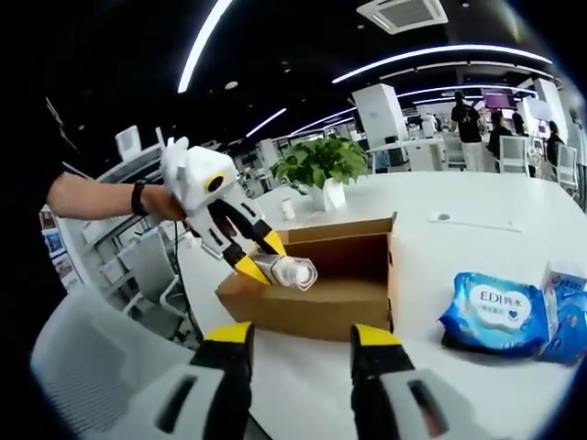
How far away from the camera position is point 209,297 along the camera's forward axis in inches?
18.60

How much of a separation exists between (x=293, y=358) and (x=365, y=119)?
5793 mm

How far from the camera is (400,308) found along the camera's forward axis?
261mm

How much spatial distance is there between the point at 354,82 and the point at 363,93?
0.471 m

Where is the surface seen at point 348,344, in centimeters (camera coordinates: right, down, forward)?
(6.5, 15.4, 24.1)

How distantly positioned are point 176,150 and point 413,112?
6.978m

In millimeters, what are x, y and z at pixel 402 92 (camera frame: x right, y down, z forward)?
(3057, -4429, 4098)

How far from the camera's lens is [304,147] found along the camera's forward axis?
629 millimetres

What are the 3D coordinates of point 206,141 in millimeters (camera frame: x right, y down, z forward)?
(-2674, -2657, 4467)

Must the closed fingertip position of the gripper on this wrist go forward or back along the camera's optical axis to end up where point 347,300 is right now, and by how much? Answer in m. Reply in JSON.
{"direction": "forward", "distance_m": 0.076}

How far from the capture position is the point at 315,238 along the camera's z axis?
20.71 inches

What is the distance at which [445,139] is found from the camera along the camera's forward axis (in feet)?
6.747

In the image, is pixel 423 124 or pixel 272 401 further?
pixel 423 124

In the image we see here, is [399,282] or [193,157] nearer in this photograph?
[193,157]

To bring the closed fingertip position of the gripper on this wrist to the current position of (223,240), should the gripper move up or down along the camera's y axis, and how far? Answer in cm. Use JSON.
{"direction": "up", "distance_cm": 5.0}

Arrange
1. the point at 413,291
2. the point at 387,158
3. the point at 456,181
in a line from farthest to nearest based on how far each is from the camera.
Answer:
the point at 387,158
the point at 456,181
the point at 413,291

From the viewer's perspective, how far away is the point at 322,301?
217 millimetres

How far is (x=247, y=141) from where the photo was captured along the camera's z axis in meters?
5.383

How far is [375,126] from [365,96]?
925 millimetres

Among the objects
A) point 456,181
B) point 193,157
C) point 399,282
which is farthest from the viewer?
point 456,181

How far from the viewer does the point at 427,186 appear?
2.205 ft

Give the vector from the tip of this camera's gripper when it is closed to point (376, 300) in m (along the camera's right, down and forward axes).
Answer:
(0.067, 0.012, 0.059)

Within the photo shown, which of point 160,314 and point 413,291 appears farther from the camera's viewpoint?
point 160,314

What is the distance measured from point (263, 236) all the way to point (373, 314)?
0.543 feet

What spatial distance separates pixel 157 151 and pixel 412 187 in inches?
98.23

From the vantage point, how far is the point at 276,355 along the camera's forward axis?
0.844ft

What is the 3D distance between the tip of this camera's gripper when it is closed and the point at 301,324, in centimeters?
15.2
